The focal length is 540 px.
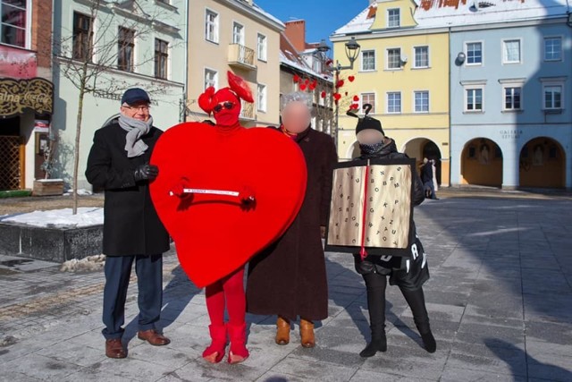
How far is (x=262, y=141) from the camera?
11.5ft

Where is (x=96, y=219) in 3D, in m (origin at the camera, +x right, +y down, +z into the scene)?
(-2.95, 0.45, 8.43)

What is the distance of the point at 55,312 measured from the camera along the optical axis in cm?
506

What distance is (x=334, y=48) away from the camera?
1591 inches

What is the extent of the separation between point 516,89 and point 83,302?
35331 millimetres

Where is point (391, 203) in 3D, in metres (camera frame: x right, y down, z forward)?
(0.72, 0.09, 3.69)

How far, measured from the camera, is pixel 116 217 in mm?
3852

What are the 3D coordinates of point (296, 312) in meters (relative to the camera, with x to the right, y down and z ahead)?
(0.08, 0.91, 4.05)

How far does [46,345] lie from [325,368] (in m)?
2.15

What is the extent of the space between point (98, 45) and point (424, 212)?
13.5 m

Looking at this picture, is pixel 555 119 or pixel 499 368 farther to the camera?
pixel 555 119

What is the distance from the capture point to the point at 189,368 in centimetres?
367

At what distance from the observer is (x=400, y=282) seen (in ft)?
12.9

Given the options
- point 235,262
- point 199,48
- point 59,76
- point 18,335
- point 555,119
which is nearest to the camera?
point 235,262

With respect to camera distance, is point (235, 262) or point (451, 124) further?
point (451, 124)

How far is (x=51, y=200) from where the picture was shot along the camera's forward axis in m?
17.2

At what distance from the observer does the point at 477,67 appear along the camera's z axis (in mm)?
36125

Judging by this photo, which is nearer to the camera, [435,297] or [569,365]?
[569,365]

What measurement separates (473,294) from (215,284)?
3430mm

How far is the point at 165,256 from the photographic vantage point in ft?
28.0

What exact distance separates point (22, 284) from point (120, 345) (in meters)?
3.12

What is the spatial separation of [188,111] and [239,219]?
23.9m

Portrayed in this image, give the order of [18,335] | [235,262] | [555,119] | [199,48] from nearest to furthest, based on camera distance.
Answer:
[235,262]
[18,335]
[199,48]
[555,119]
